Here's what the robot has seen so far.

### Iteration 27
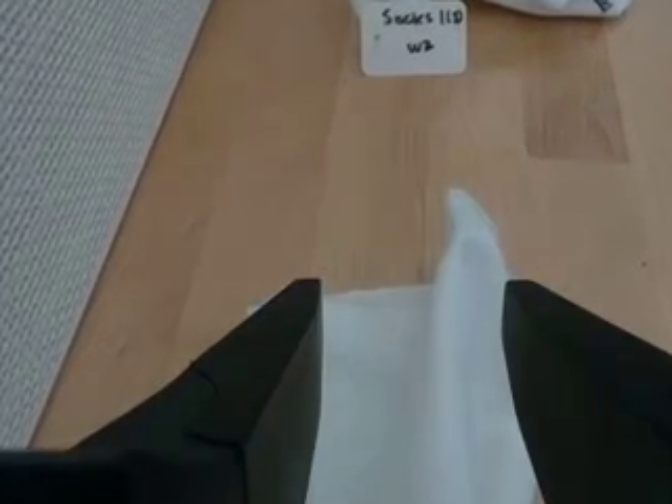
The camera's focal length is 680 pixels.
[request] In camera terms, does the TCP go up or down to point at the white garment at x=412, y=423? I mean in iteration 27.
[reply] down

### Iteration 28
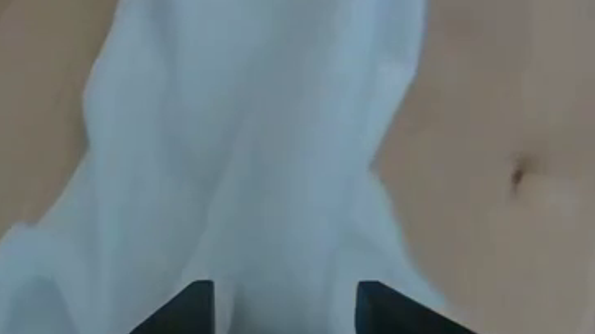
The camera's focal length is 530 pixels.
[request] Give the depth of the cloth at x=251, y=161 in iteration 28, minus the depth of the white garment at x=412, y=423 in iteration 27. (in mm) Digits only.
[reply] -58
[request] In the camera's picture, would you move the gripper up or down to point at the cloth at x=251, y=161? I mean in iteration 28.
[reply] up
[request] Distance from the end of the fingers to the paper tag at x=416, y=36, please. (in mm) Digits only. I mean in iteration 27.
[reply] 230
